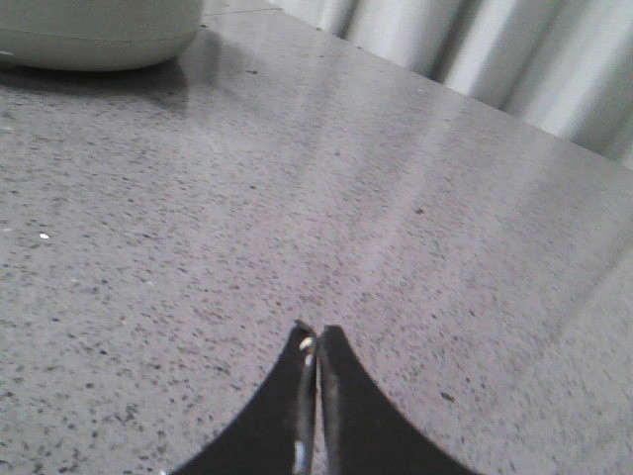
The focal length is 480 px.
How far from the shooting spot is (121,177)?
0.266 meters

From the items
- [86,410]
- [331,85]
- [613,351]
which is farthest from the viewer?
[331,85]

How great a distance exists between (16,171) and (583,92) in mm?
596

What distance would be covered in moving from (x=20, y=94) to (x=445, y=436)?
0.306 metres

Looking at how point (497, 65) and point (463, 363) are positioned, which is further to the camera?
point (497, 65)

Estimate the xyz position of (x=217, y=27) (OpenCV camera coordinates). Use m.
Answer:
(-0.114, -0.221, 0.539)

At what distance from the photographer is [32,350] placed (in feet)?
0.555

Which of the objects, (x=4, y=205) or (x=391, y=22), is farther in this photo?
(x=391, y=22)

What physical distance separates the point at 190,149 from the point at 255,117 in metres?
0.085

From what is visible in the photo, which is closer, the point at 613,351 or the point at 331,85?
the point at 613,351

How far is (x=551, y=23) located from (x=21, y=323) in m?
0.629

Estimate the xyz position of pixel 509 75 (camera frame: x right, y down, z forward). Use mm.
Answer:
(242, -194, 624)

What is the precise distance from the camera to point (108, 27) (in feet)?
1.019

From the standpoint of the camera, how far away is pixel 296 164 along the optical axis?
341 mm

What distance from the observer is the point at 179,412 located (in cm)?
16.8

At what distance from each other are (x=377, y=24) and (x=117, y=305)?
56.4 centimetres

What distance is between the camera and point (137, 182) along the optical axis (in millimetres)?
267

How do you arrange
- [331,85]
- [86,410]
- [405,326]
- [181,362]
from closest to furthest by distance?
[86,410]
[181,362]
[405,326]
[331,85]

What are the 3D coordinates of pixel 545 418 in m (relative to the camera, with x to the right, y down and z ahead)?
(0.101, 0.086, 0.219)

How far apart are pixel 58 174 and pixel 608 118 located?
1.976 ft

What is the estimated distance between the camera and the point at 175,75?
0.398 m

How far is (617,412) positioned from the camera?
0.781 ft

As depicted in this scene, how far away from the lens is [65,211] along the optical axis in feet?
0.758
